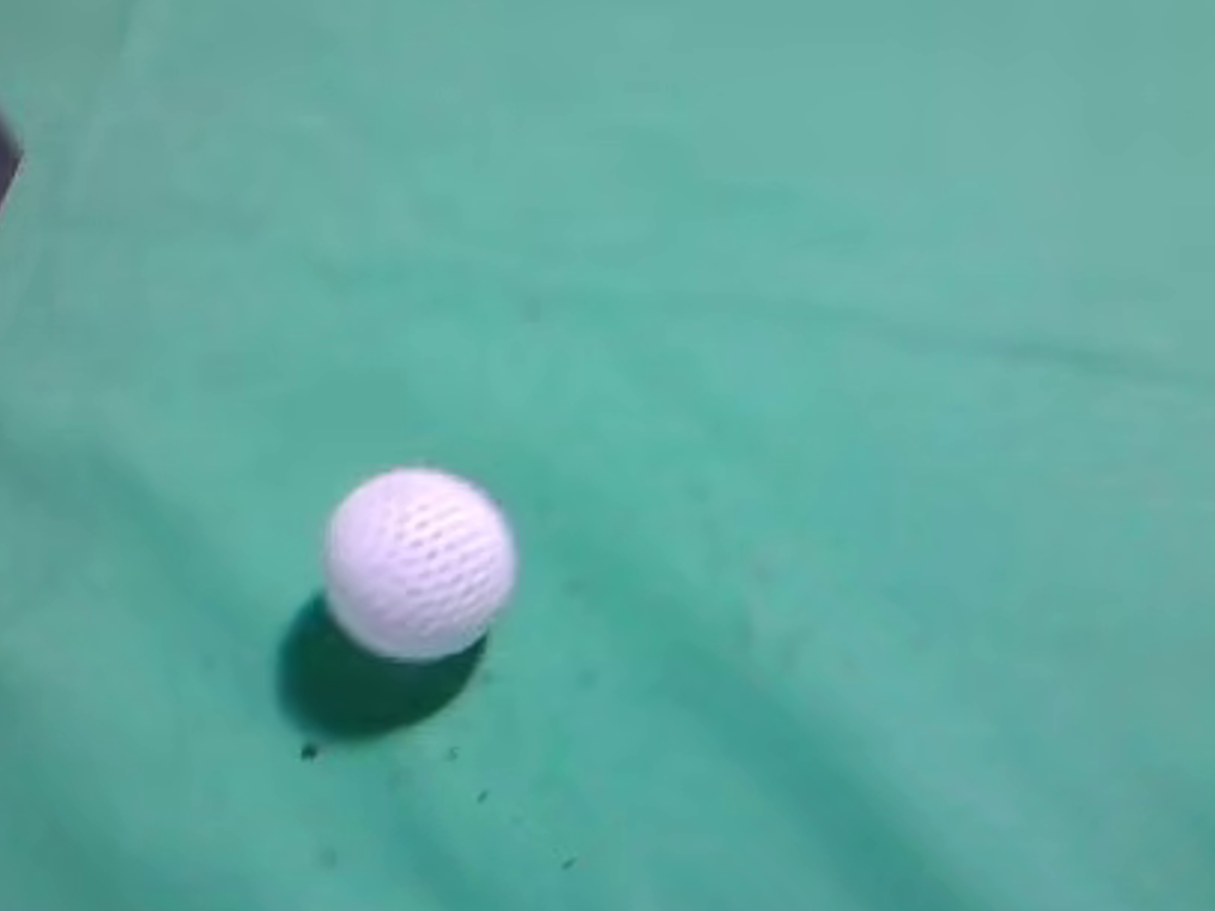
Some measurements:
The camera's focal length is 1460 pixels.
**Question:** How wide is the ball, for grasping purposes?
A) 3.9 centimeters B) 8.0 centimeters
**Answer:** A

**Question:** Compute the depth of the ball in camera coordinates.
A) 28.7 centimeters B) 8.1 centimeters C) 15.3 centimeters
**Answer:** A

